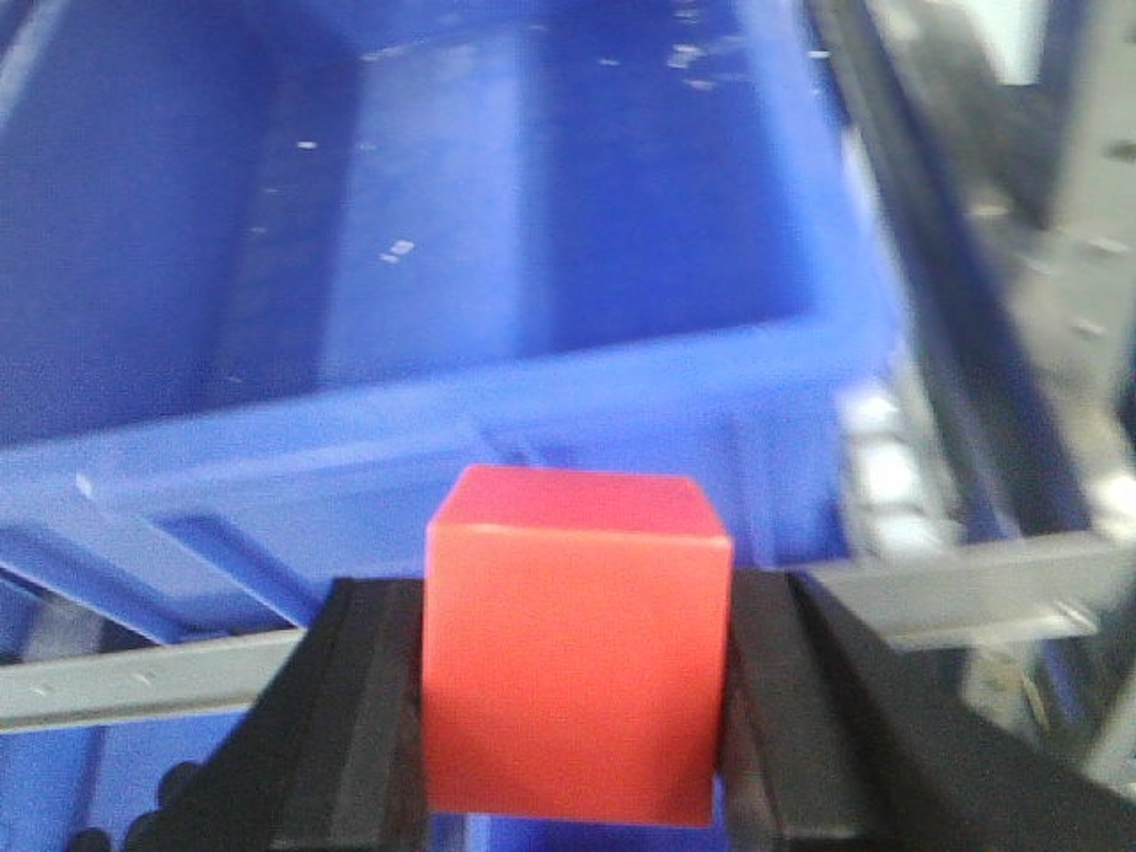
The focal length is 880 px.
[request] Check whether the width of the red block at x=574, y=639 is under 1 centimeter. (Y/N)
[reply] N
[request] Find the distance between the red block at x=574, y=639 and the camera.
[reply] roughly 10 centimeters
